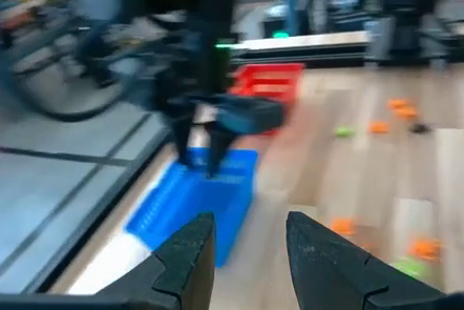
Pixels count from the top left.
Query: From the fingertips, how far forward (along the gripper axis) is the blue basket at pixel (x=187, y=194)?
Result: 333 millimeters
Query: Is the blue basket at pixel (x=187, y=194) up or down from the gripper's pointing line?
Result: down
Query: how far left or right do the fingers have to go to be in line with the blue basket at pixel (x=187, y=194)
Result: left 61 millimeters
